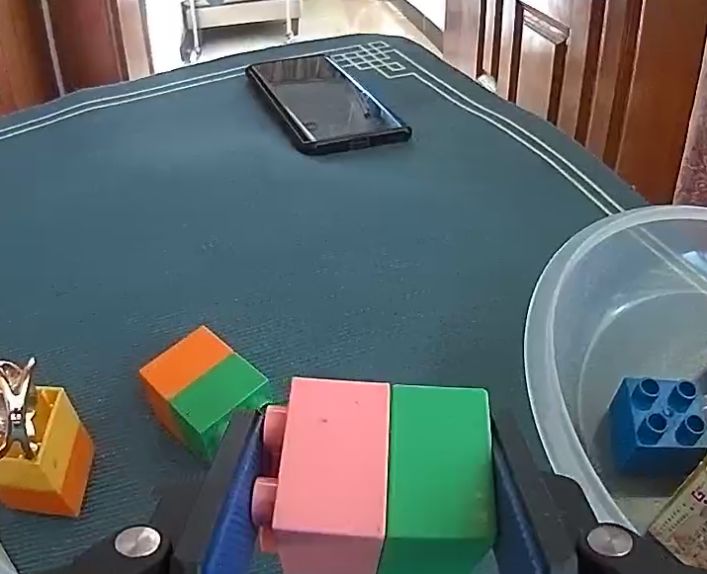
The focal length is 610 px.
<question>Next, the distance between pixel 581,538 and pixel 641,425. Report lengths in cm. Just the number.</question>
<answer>13.3</answer>
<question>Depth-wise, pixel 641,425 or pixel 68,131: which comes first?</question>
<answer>pixel 641,425</answer>
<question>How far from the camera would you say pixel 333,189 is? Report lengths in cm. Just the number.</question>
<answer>35.1</answer>
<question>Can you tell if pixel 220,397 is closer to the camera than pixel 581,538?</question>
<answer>No</answer>
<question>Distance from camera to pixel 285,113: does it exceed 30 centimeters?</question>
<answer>Yes</answer>
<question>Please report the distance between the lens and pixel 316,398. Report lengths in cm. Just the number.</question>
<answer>11.3</answer>
